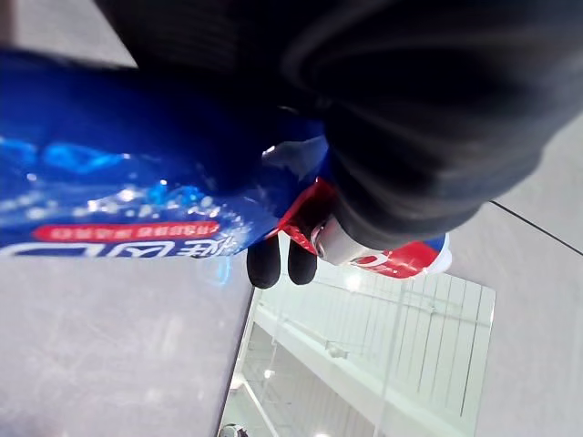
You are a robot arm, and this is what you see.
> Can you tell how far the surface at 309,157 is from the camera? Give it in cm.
~9.2 cm
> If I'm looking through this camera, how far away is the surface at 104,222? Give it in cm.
~6.3 cm
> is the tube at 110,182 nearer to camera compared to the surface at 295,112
yes
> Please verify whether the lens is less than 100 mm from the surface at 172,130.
yes
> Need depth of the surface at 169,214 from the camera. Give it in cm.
~7.1 cm
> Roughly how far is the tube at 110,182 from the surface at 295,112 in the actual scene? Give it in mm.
~53 mm
